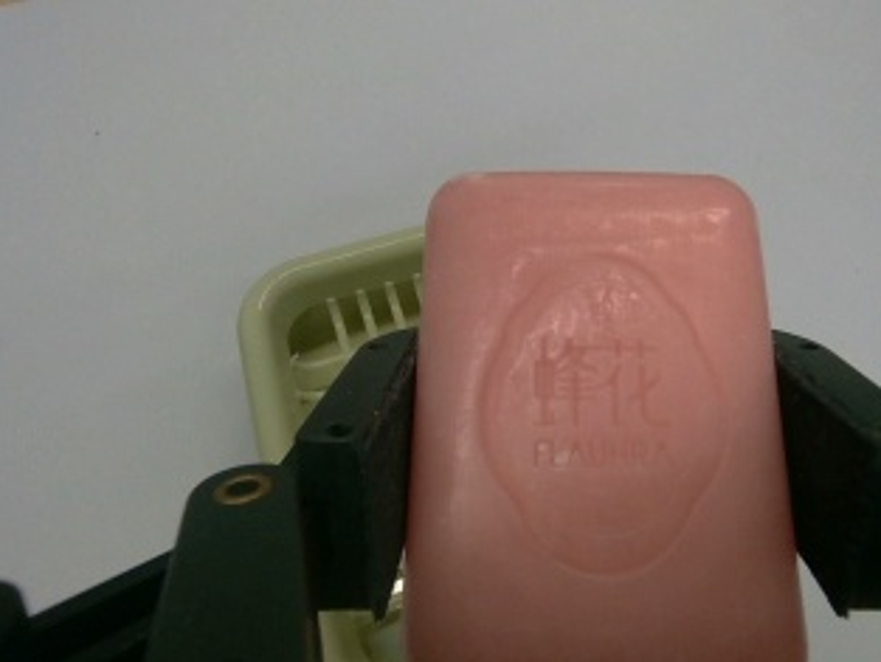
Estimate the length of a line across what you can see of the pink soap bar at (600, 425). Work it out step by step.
True size ≈ 4.4 cm
Edges: (417, 425), (778, 425)
Apparent size = 778 - 417 = 361 px
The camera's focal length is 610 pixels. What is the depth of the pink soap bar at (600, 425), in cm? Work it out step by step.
Distance from the camera = focal length · true size / apparent size = 610 · 4.4 / 361 = 7.4 cm
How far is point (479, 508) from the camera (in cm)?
7.0
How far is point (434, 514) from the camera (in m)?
0.07
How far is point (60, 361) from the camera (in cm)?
19.0
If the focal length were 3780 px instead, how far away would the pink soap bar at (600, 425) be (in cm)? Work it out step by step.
Distance from the camera = focal length · true size / apparent size = 3780 · 4.4 / 361 = 46.1 cm
